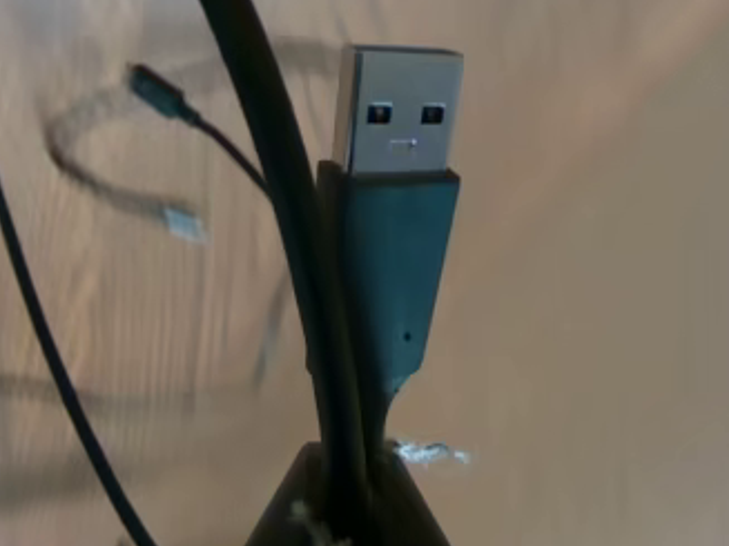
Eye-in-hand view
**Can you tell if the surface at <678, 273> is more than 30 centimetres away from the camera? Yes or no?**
yes

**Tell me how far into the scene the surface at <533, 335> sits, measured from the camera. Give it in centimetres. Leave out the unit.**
65.8

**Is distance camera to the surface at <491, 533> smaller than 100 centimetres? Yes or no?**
yes

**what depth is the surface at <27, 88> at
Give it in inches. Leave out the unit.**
13.2

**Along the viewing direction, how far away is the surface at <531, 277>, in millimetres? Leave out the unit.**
653

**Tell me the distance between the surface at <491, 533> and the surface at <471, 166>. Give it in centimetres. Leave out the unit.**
40.3

